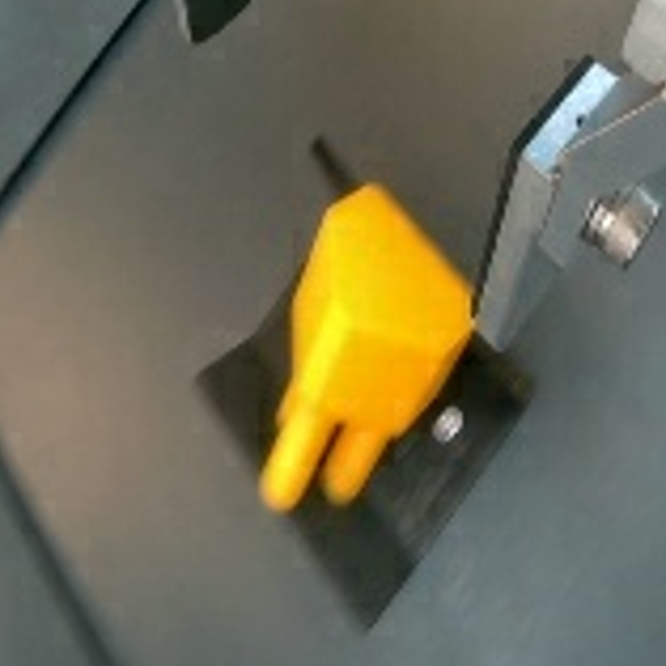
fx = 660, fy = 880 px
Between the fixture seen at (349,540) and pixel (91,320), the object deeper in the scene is pixel (91,320).
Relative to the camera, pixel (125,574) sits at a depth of 36.1 cm.
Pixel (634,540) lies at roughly 30.6 cm from the camera.
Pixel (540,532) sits 31.6 cm from the camera.
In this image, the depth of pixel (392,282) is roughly 25.0 cm.
